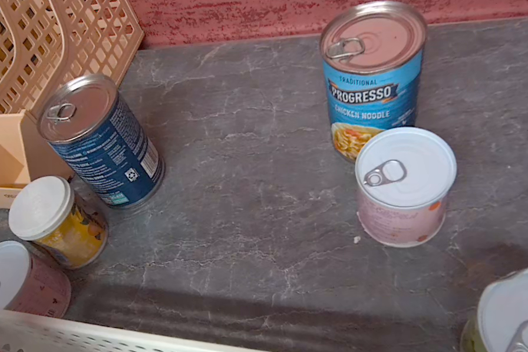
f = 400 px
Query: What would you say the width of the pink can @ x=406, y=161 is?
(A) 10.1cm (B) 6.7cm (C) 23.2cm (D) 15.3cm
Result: B
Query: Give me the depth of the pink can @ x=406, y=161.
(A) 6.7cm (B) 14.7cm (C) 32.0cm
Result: C
